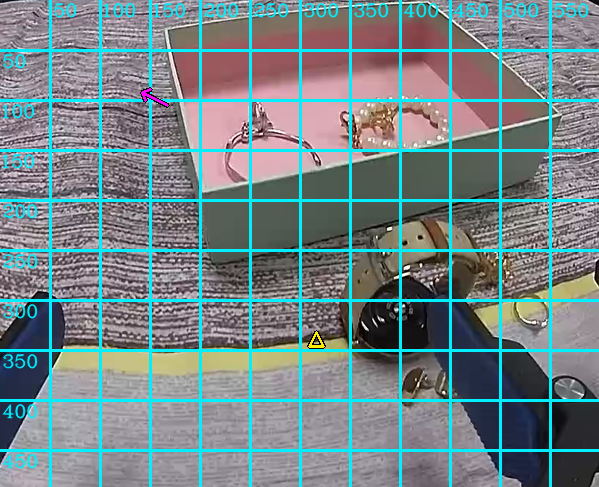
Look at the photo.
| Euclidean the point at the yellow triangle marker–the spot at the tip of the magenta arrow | 21 centimetres |
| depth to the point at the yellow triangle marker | 19 centimetres |
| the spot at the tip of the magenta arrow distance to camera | 28 centimetres |
